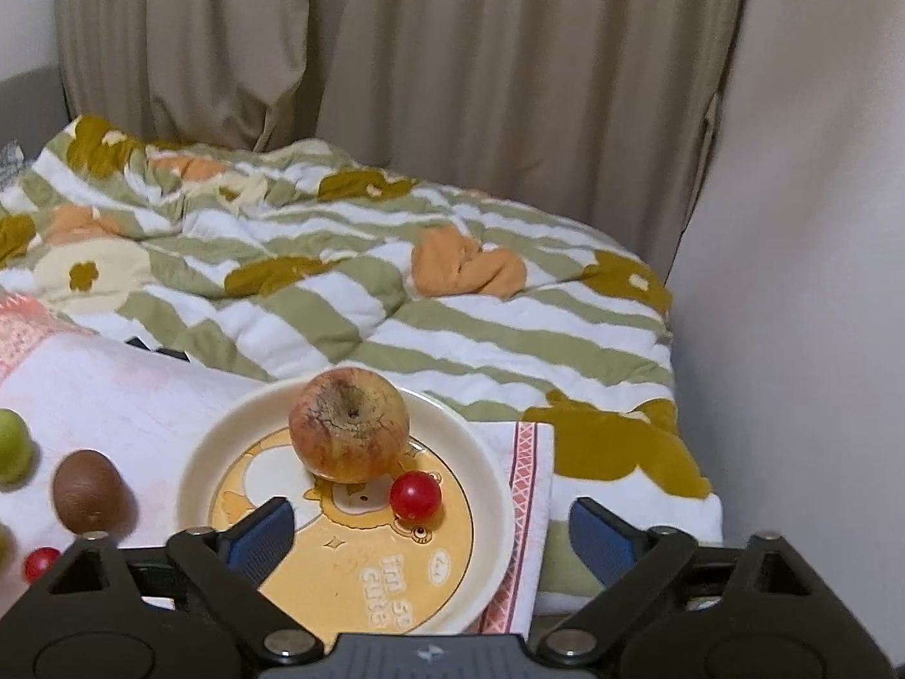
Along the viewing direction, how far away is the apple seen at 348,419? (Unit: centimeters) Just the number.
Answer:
26.6
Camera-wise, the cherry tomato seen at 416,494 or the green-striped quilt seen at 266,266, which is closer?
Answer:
cherry tomato
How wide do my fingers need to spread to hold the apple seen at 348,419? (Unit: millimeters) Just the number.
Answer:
67
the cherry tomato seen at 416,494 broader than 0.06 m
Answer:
Nope.
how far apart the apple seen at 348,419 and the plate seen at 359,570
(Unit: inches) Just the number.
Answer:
3.4
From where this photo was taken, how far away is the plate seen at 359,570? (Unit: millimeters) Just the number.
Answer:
260
